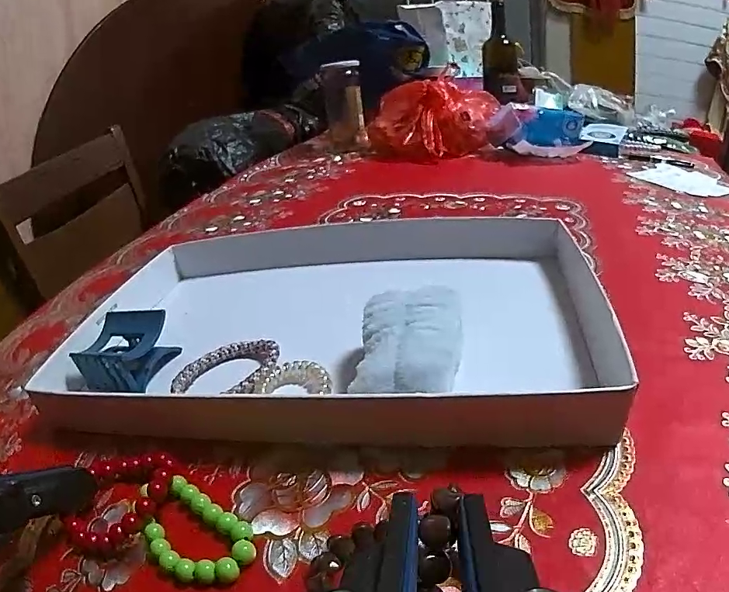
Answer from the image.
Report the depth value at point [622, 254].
360 mm

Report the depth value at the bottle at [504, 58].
897 mm

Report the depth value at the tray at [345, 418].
197 mm

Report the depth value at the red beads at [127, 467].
211 mm

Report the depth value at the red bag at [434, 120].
728 mm

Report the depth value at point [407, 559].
84 mm

